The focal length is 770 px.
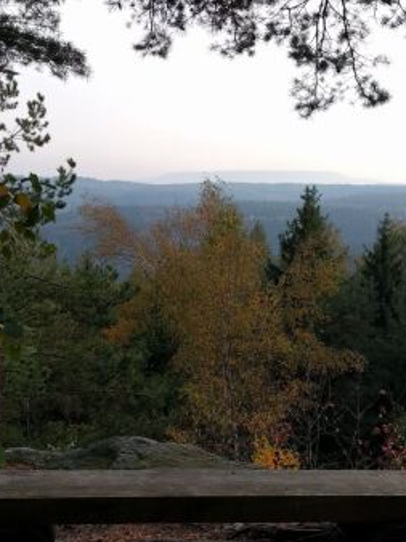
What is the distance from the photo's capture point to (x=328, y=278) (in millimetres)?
24786

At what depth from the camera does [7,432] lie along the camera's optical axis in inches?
484

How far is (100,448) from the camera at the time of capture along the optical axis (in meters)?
5.67

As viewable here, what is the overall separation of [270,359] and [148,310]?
12.9 feet

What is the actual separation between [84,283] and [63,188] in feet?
23.2

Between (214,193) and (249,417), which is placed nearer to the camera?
(249,417)

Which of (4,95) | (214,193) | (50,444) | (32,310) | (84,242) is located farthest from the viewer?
(84,242)

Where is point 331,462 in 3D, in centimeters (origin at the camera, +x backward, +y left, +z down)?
(-2181, -371, 553)

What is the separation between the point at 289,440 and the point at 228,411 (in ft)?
12.0

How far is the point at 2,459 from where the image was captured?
163 cm

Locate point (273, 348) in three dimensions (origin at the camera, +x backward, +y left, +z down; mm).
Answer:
(-22445, -2060, 2294)

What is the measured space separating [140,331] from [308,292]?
20.6ft

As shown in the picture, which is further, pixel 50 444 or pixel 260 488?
pixel 50 444

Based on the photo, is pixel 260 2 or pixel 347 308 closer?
pixel 260 2

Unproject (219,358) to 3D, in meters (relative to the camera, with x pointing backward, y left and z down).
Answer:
(-22.15, -0.46, 2.54)

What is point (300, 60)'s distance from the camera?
580 cm

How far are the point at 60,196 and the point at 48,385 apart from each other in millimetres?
9026

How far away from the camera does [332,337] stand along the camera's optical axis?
88.4ft

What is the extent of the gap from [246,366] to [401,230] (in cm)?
2028

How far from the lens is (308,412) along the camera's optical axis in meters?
24.6

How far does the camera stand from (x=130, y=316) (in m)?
24.8

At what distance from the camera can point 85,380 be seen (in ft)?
48.2

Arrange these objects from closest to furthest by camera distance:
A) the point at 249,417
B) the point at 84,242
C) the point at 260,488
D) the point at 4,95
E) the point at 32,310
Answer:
the point at 260,488, the point at 4,95, the point at 32,310, the point at 249,417, the point at 84,242
